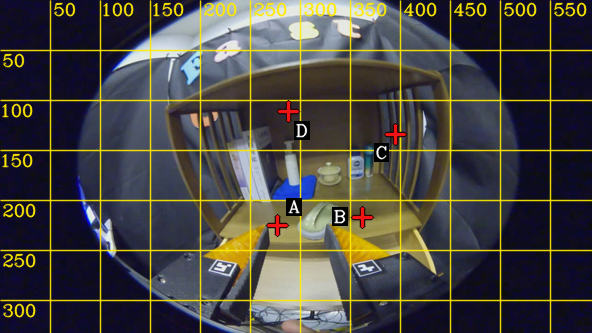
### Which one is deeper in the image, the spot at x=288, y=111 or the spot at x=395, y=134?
the spot at x=288, y=111

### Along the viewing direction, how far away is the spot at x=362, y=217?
35.0 cm

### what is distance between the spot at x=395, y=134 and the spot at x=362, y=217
31.5 cm

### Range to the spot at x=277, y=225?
36.7 cm

